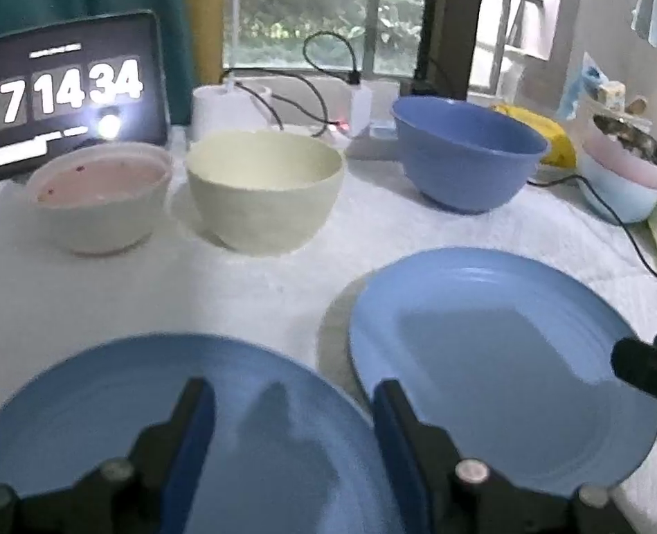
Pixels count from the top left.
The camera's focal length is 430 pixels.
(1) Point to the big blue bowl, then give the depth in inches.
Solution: 466,153, 13.0 inches
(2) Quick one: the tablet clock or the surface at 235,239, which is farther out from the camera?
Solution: The tablet clock
